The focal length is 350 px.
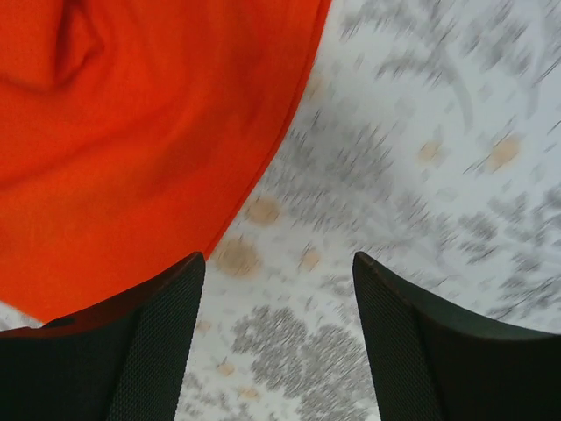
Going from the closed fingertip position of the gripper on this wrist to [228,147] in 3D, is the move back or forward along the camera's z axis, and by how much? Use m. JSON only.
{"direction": "forward", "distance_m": 0.056}

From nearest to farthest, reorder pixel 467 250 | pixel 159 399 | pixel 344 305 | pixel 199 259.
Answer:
1. pixel 159 399
2. pixel 199 259
3. pixel 467 250
4. pixel 344 305

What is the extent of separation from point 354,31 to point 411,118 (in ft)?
0.188

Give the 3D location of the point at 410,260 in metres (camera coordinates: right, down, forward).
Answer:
(0.084, 0.030, 0.223)

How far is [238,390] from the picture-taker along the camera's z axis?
0.903 feet

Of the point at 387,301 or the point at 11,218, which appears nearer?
the point at 387,301

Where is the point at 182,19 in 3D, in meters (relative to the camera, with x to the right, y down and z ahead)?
(-0.053, -0.105, 0.184)

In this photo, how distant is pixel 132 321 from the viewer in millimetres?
79

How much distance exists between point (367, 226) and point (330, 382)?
0.427 ft

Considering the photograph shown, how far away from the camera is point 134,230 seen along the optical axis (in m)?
0.231

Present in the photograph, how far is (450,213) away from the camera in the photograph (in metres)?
0.211

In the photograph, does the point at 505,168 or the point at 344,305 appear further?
the point at 344,305

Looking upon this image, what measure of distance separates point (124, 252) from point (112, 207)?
3.3cm

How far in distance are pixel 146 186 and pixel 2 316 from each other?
0.594 feet

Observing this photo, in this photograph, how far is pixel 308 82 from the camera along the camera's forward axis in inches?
7.64

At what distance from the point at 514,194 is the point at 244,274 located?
17.7 centimetres

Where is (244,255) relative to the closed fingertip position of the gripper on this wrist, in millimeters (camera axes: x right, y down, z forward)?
(-24, 9, 85)

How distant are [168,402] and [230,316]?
151 millimetres

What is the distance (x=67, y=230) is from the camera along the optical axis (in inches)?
9.07

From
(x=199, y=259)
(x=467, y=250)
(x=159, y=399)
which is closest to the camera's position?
(x=159, y=399)

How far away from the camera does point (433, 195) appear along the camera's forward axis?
20.8 centimetres

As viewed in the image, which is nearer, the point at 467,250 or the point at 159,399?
the point at 159,399

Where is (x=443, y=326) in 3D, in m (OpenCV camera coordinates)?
(0.034, 0.023, 0.071)

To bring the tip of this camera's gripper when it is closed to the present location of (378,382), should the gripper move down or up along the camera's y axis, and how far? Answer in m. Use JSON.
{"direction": "down", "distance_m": 0.035}

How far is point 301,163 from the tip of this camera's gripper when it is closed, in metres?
0.080

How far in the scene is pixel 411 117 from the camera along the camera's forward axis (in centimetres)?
19.5

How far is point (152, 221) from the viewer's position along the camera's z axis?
22.7 centimetres
